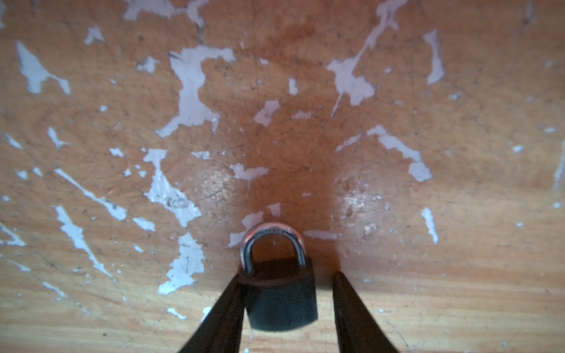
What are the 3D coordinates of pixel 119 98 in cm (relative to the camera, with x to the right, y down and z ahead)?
(-5.7, -2.3, 6.7)

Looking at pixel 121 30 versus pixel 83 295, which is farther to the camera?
pixel 83 295

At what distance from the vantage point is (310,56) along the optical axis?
0.063 meters

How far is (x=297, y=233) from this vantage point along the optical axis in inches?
3.32

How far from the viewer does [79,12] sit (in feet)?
0.194

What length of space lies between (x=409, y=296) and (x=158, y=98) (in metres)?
0.139

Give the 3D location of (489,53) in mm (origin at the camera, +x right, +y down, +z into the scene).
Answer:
(65, -35, 63)

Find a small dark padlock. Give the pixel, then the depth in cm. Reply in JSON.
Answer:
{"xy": [281, 302], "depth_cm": 8.3}

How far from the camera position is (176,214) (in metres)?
0.083

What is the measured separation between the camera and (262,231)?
83 mm

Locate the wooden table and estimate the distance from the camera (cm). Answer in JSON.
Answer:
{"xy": [428, 214], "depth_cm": 8.4}

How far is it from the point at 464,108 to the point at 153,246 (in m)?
0.134

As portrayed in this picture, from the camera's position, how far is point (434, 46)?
0.205ft

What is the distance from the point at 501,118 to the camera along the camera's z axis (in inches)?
2.76

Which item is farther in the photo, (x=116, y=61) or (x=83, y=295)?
(x=83, y=295)

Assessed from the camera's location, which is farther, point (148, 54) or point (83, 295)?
point (83, 295)

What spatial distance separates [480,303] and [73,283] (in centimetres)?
20.4

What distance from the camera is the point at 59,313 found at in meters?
0.104

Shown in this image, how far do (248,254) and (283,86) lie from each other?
65 millimetres
